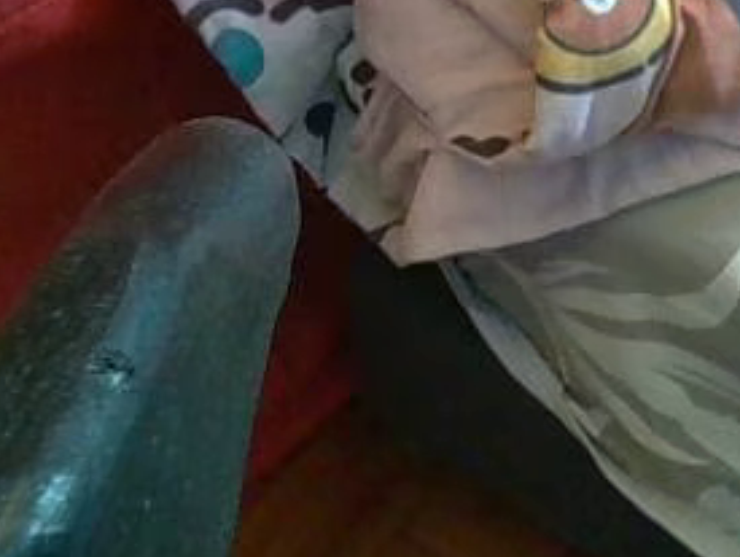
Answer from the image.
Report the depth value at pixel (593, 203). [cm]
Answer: 44.9
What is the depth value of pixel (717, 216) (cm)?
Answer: 44.7
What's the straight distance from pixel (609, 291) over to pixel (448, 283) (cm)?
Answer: 14.1
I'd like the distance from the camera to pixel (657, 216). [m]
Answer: 0.458
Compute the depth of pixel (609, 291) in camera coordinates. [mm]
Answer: 496
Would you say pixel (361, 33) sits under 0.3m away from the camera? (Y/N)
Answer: N
